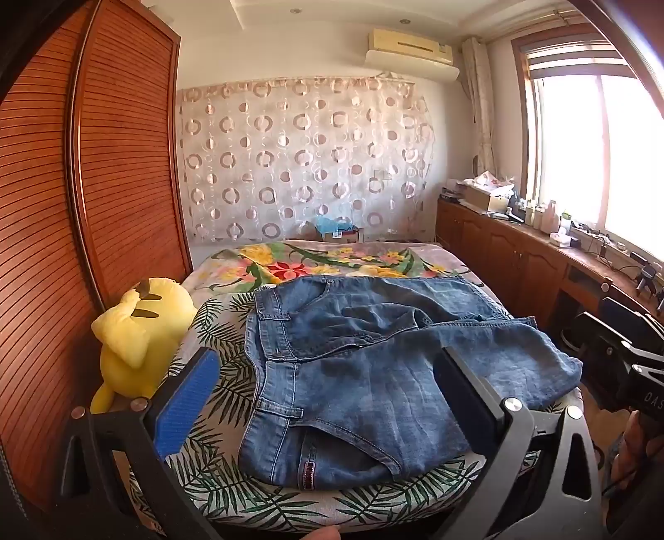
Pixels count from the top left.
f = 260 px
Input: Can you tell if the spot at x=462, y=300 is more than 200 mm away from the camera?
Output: Yes
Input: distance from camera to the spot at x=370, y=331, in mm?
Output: Maybe 394 mm.
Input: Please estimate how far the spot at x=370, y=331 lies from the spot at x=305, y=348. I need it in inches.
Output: Best guess: 4.2 in.
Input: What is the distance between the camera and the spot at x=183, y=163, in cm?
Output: 176.9 cm.
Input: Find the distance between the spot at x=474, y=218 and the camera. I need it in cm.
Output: 163.7 cm, roughly.
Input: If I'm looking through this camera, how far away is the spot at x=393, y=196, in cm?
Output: I'd say 205.8 cm.
